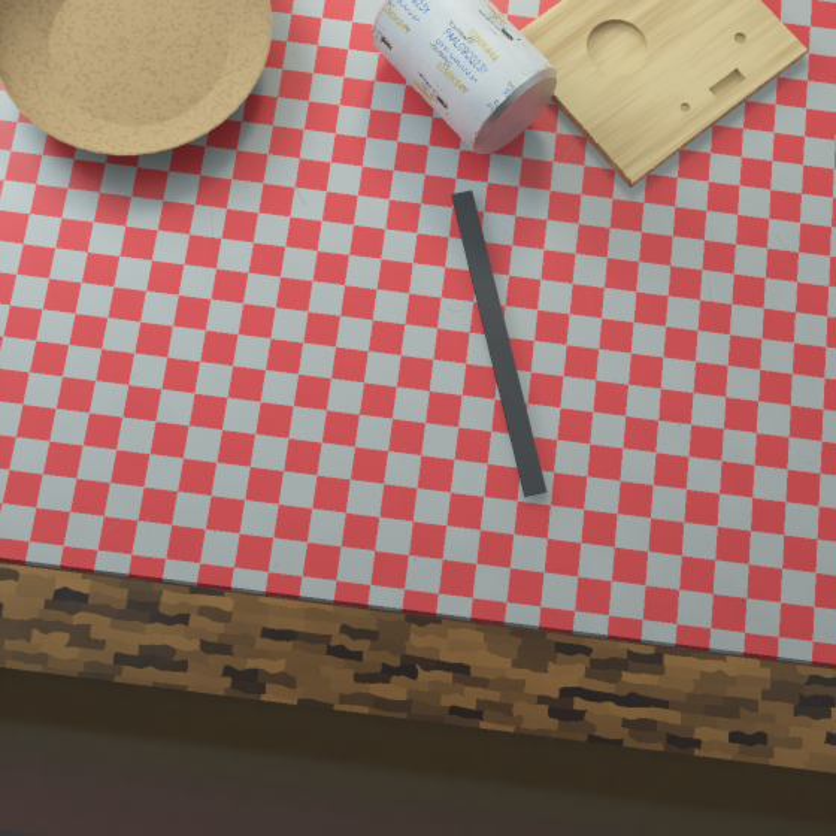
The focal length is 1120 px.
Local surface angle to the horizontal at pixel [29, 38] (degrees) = 28
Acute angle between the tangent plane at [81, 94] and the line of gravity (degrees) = 90
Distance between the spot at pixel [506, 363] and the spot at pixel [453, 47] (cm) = 20.4
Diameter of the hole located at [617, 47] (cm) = 4.4
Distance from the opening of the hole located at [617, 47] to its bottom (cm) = 0.5
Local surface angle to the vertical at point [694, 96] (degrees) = 89
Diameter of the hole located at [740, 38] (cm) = 0.9
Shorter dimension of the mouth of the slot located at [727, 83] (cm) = 1.0
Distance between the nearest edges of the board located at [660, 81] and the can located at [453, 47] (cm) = 1.4
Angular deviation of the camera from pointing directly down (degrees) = 13
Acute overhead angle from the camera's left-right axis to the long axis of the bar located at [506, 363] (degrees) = 78
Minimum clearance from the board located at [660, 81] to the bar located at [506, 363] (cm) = 8.8
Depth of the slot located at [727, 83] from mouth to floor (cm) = 0.5
